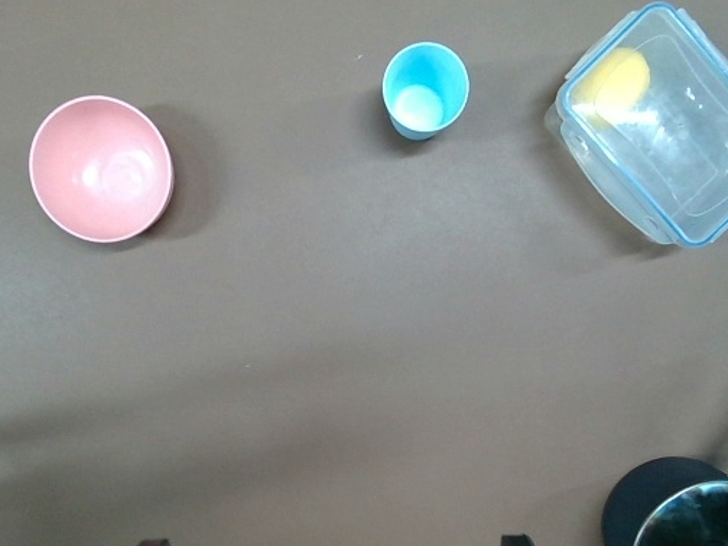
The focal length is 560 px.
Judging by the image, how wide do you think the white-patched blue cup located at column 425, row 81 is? 8.3 cm
